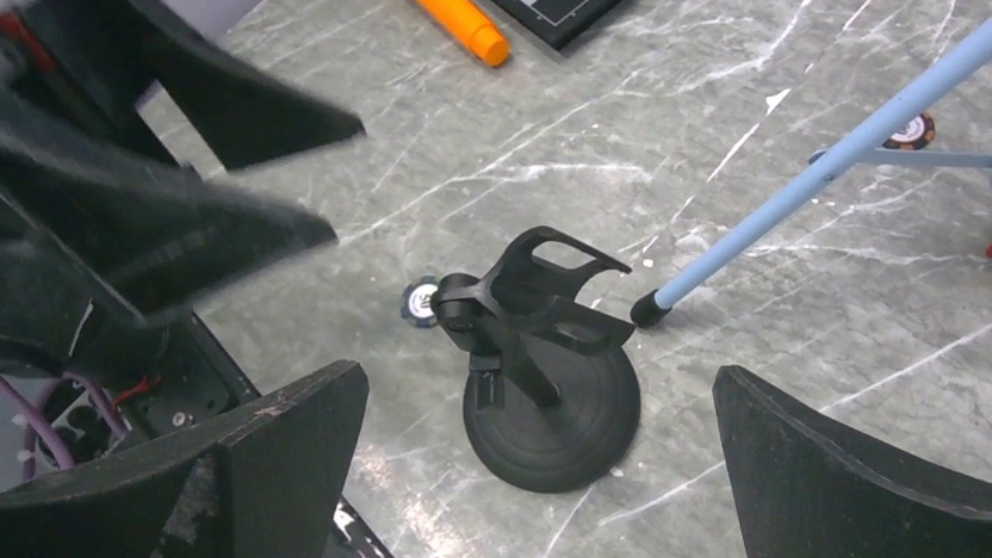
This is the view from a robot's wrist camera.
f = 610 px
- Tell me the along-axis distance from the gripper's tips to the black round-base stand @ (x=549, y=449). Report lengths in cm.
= 8.9
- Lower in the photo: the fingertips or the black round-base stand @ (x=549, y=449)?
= the black round-base stand @ (x=549, y=449)
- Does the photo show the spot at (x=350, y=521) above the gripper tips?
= no
